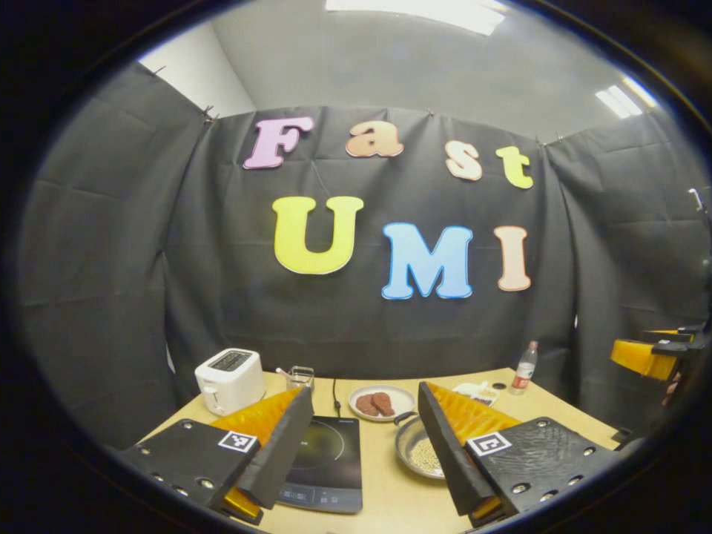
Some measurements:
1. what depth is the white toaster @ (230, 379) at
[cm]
48.7 cm.
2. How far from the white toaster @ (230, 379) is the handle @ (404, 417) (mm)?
486 mm.
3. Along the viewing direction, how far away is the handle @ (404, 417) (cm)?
52.7 cm.
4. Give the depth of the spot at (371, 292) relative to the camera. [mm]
892 mm.
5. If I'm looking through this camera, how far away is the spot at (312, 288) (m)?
0.886 m.
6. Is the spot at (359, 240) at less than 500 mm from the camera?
No.
